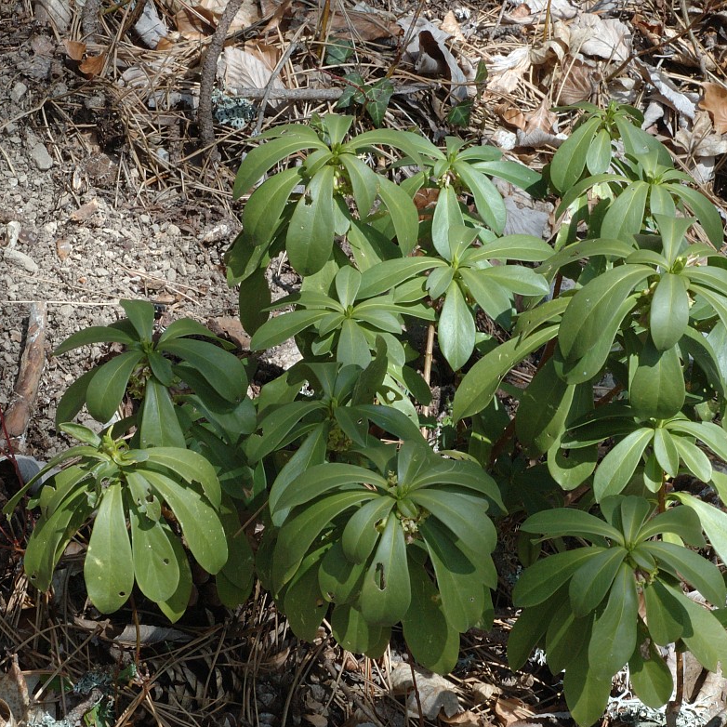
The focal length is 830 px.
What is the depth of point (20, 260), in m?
2.547
